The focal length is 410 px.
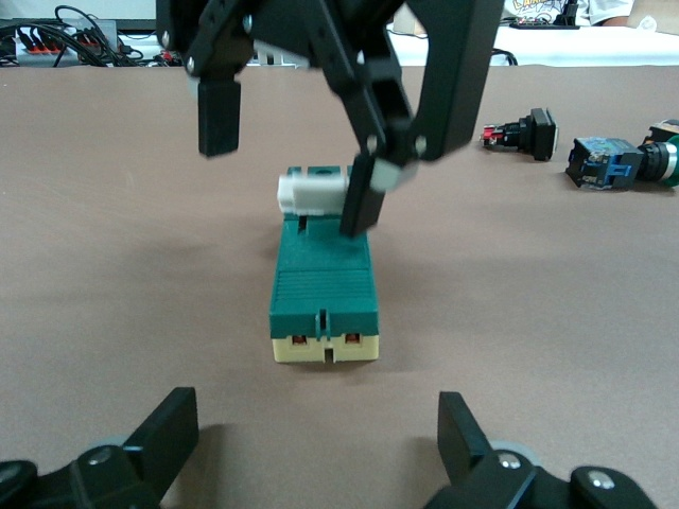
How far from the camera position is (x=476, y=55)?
134 millimetres

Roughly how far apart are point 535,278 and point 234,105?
0.602 ft

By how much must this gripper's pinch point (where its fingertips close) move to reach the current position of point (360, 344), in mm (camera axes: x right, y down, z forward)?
(17, -28, 2)

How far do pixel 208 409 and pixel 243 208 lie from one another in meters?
0.159

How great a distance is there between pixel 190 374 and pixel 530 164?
316 mm

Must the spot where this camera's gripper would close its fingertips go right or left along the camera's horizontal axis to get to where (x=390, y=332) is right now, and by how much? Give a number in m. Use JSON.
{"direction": "right", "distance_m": 0.032}

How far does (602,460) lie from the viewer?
0.139 metres

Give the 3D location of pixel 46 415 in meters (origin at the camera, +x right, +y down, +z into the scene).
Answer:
(-0.110, 0.058, 0.151)

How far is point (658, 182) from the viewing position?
0.318 metres

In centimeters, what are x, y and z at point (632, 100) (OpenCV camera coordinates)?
(37.6, -20.6, 52.8)

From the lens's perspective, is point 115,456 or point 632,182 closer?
point 115,456

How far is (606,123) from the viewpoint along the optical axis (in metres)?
0.448

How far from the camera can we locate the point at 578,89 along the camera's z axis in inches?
22.39

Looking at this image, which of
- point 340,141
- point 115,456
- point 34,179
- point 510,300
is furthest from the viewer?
point 340,141

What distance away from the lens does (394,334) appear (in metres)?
0.186

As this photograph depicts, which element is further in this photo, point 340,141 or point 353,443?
point 340,141

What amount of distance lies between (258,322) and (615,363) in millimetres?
157

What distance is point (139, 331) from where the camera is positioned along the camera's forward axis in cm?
18.6

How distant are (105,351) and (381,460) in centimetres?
12.5

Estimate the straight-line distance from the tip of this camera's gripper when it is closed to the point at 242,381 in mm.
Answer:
33

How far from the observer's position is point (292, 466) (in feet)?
0.448

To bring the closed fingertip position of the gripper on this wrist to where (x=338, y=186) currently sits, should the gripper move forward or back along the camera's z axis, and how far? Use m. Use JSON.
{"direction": "forward", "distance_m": 0.026}

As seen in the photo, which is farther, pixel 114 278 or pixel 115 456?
pixel 114 278

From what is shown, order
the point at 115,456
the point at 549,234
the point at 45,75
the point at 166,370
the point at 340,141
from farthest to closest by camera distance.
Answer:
the point at 45,75
the point at 340,141
the point at 549,234
the point at 166,370
the point at 115,456

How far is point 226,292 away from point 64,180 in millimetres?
205

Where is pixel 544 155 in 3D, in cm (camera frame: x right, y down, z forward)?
(17.6, -9.0, 35.5)

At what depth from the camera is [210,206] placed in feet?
0.930
